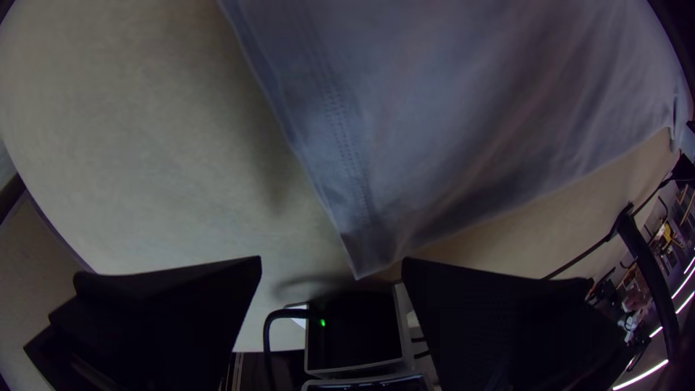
Distance of the pale grey cotton t-shirt at (464, 123) from the lens? In cm, please. Just the number. If something is missing from the image, reply "missing". -> 9.3
Estimate how far from the lens point (266, 289) is. In cm, please. Just the number. -> 16.4
